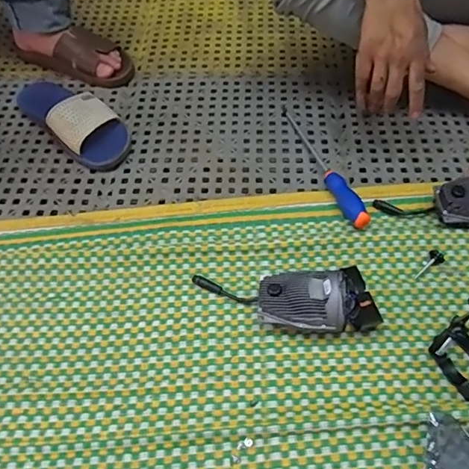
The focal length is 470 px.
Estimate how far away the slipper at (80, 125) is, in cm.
81.9
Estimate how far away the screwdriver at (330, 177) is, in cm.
76.0
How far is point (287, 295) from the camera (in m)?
0.57
